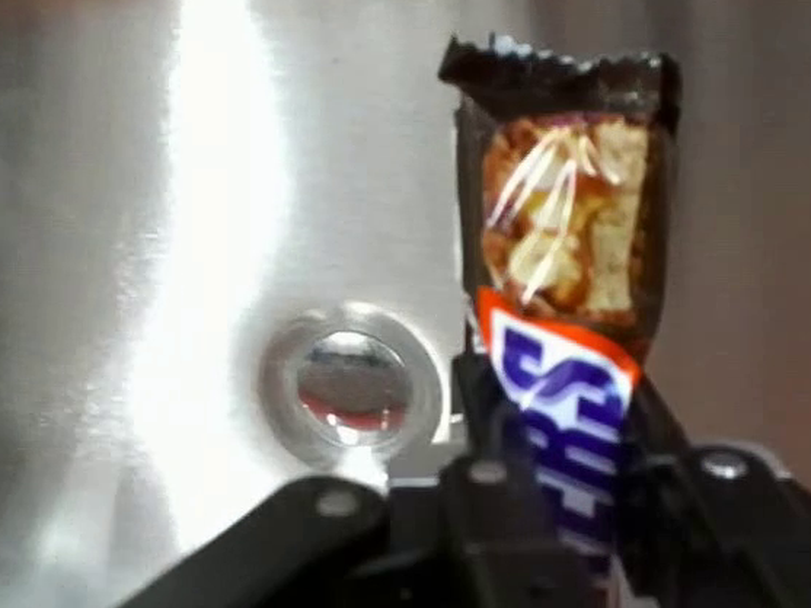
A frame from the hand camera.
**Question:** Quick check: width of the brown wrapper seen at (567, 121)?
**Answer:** ~1.2 in.

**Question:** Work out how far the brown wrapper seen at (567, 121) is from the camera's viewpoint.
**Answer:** ~5.8 in.

